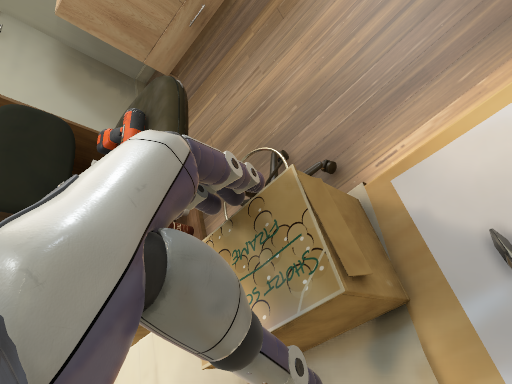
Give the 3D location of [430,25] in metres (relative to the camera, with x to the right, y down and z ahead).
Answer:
(0.614, -0.586, 1.243)

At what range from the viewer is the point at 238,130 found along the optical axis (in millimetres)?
1909

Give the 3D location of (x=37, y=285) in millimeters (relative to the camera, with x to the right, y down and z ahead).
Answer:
(-42, 18, 68)

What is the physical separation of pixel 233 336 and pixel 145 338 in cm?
28.9

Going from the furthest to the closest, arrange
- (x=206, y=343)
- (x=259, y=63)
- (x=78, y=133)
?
(x=259, y=63) → (x=78, y=133) → (x=206, y=343)

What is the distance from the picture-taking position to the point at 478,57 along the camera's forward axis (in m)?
1.09

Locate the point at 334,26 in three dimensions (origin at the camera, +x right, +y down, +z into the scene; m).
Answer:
(0.353, -0.744, 1.589)

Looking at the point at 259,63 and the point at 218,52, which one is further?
the point at 218,52

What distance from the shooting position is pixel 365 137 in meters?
1.31

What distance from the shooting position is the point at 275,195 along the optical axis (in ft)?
0.61

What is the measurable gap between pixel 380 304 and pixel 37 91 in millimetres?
2587

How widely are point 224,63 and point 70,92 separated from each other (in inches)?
43.18

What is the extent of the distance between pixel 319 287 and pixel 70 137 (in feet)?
3.83

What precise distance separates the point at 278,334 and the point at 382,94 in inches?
51.17

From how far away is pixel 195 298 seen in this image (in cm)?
9.8

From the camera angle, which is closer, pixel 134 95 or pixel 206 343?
pixel 206 343

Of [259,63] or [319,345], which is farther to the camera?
[259,63]

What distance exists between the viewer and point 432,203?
19.1 centimetres

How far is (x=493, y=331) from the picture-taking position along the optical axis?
6.20 inches

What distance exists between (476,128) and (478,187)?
3.2 centimetres

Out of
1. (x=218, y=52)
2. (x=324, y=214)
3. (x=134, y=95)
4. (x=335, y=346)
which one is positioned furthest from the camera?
(x=134, y=95)

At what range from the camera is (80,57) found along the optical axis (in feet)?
8.90

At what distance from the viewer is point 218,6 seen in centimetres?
227.9
